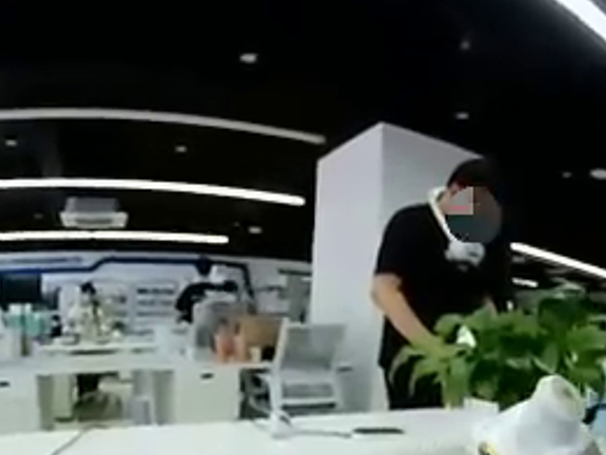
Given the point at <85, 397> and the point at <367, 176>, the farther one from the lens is the point at <85, 397>.
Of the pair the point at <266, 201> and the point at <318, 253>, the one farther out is the point at <266, 201>.
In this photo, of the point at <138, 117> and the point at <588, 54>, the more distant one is the point at <138, 117>.
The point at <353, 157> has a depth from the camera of 12.7 ft.
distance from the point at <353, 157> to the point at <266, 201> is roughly 6.0 ft
